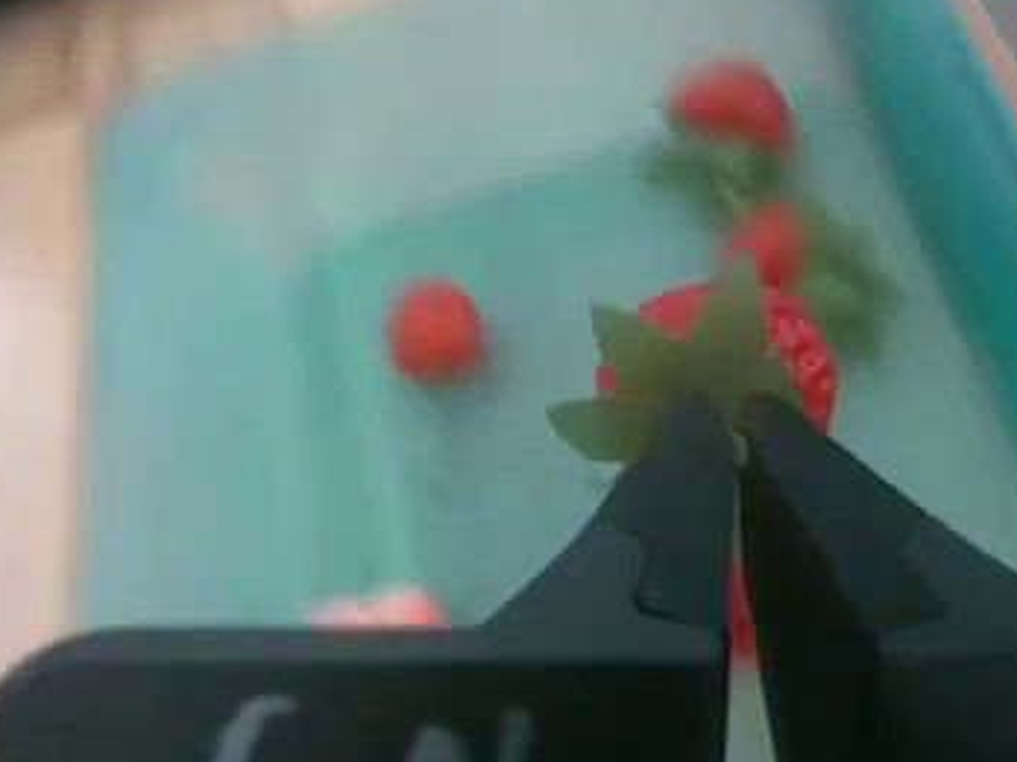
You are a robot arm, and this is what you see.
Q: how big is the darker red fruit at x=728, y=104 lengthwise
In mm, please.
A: Approximately 30 millimetres.
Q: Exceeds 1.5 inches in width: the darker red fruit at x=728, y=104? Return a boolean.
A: False
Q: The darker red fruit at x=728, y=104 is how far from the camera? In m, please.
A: Approximately 0.243 metres.
